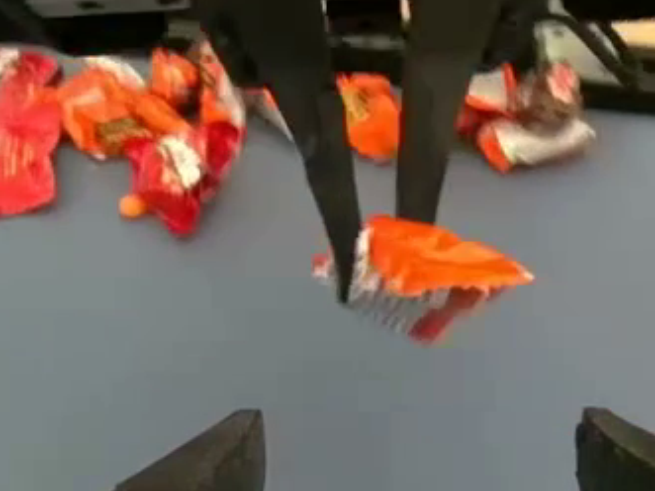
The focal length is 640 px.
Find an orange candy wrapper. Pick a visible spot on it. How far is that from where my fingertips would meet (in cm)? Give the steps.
Where the fingertips would meet: pixel (424, 436), depth ~ 10.9 cm
Orange candy wrapper: pixel (430, 274), depth ~ 12.5 cm
Ahead = object depth - fingertip depth = 12.5 - 10.9 = 1.6 cm
Right of the fingertips ~ 0.3 cm
Down from the fingertips ~ -2.9 cm
Total distance = sqrt(ahead**2 + right**2 + down**2) = sqrt(1.6**2 + 0.3**2 + (-2.9)**2) = 3.3 cm
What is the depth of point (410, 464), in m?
0.243
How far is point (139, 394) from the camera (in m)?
0.259
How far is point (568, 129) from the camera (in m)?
0.380
